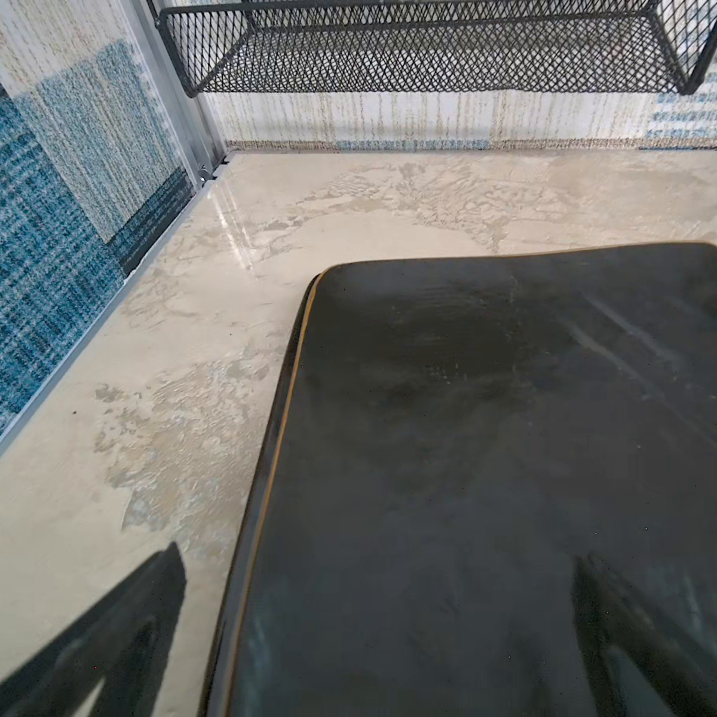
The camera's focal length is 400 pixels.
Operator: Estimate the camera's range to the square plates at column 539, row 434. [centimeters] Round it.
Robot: 15 cm.
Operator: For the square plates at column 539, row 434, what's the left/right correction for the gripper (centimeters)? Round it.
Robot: Right 6 cm.
